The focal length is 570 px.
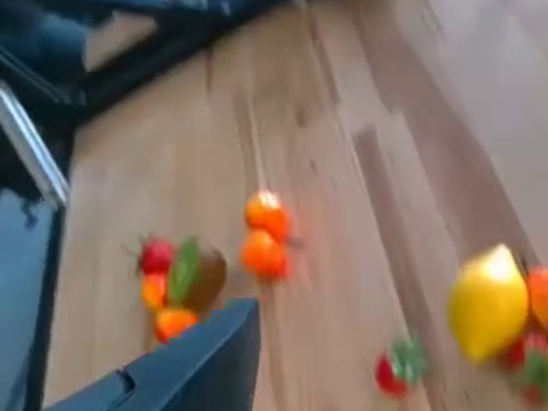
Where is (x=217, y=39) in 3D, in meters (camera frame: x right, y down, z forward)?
(-0.058, -0.179, 0.629)

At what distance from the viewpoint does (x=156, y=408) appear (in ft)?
0.213

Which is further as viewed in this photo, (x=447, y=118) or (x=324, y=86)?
(x=324, y=86)

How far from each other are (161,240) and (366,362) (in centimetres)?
20.6

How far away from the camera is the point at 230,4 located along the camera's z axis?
60.4cm

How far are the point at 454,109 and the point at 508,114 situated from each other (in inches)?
1.65

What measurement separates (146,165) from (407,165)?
0.285m

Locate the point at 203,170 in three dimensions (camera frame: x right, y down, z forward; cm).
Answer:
(-6.1, -3.1, 52.6)

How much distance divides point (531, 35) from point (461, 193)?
0.450 feet

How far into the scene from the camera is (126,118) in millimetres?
650

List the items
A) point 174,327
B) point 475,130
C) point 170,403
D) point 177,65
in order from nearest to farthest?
point 170,403 → point 475,130 → point 174,327 → point 177,65

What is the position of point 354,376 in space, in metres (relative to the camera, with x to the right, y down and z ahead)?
(0.049, 0.105, 0.340)

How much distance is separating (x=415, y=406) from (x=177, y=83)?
44.4 centimetres

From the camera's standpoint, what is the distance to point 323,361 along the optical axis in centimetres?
35.8

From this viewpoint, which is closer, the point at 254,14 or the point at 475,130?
the point at 475,130

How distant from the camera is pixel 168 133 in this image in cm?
58.9

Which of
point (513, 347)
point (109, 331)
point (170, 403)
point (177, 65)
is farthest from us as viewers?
point (177, 65)

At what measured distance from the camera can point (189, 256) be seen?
42.6 cm

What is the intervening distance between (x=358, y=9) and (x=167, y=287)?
302mm

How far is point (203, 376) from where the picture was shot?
0.076 metres

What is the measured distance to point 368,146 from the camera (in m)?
0.430

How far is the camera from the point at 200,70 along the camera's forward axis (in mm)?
618

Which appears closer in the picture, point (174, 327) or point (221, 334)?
point (221, 334)
